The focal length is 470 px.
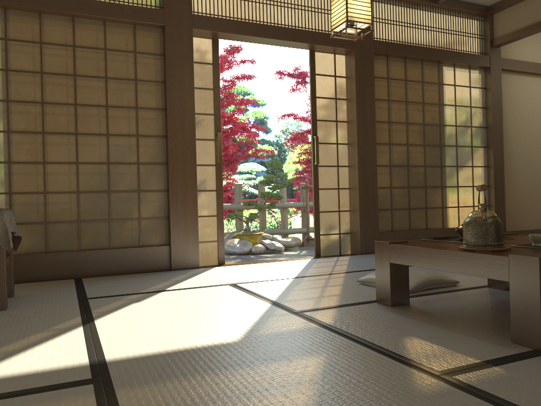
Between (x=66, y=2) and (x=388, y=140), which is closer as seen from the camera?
(x=66, y=2)

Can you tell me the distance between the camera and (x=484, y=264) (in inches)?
77.3

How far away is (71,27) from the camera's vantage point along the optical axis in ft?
13.2

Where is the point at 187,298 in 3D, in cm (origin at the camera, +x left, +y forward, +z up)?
(51, 291, -60)

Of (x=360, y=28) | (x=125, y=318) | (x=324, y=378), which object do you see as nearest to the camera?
(x=324, y=378)

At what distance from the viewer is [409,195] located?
547 cm

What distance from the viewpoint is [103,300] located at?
293cm

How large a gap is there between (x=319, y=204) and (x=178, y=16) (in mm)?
2351

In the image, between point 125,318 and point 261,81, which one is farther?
point 261,81

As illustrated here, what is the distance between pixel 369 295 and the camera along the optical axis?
2863 mm

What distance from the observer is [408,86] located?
5489 millimetres

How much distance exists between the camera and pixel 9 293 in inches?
123

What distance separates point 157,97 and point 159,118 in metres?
0.19

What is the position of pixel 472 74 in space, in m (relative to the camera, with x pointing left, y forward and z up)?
(-2.54, 5.90, 1.62)

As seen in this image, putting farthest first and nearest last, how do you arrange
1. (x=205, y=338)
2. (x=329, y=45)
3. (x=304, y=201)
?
(x=304, y=201)
(x=329, y=45)
(x=205, y=338)

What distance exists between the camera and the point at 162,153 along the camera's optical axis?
431 cm

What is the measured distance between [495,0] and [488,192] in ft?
7.74

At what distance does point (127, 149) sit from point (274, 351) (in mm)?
2890

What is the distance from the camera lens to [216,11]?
4544 millimetres

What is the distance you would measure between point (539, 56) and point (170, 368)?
6.72 metres

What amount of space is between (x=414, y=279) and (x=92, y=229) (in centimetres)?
270

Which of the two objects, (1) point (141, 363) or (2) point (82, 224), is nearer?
(1) point (141, 363)

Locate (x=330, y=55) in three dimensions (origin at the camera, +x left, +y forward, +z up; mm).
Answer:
(-670, 5189, 1630)
